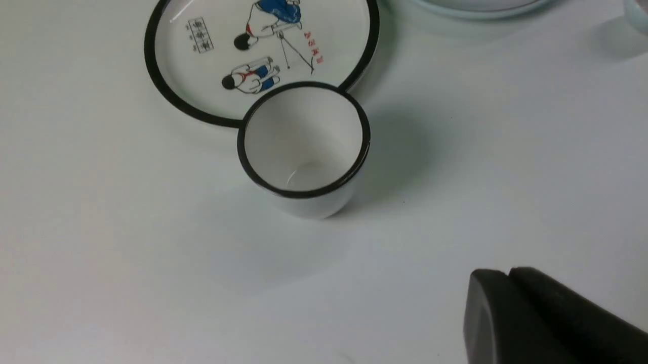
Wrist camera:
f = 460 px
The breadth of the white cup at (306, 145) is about 7.4 centimeters.
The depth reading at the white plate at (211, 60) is 38.0 centimeters.
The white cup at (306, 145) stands 7.7 centimeters high.
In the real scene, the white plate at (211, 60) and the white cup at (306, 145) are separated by 12.8 centimeters, point to point.
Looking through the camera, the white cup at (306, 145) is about 31.6 centimeters away.
